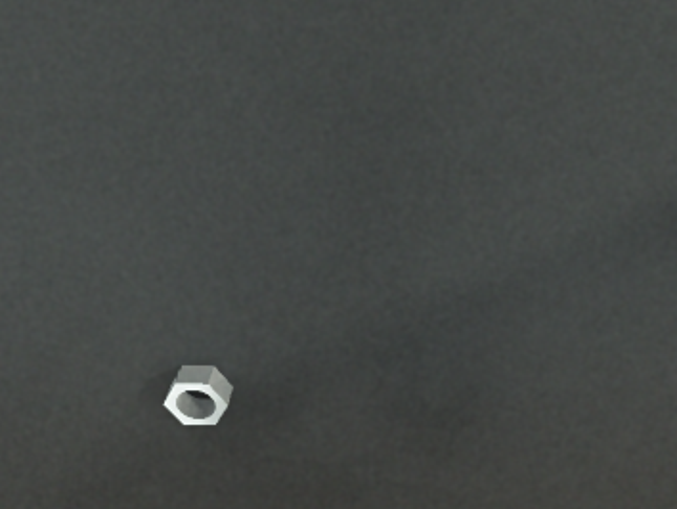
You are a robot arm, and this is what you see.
lens-to-point x=157, y=274 distance: 112 mm.
point x=484, y=416 to point x=622, y=190 depth separation: 25 mm.
viewer distance to the nut at x=194, y=404: 124 mm.
point x=381, y=278 z-depth: 110 mm.
point x=71, y=171 camera depth: 104 mm.
3D distance between point x=381, y=278 and the nut at x=194, y=404: 43 mm.
